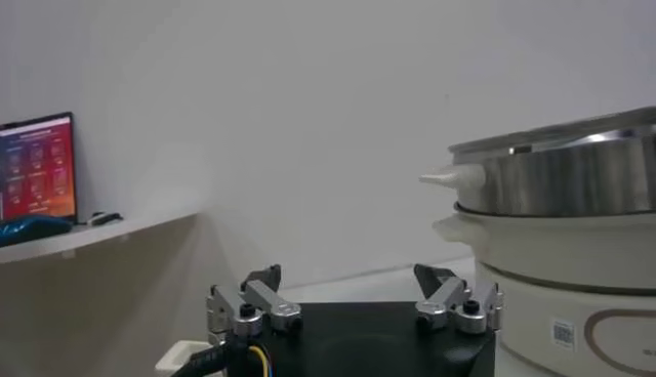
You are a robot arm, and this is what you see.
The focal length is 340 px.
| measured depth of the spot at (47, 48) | 0.706 meters |
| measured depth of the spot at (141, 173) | 0.716 meters |
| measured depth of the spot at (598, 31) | 0.632 meters |
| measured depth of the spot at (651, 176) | 0.227 meters |
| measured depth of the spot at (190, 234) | 0.720 meters |
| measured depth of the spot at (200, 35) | 0.682 meters |
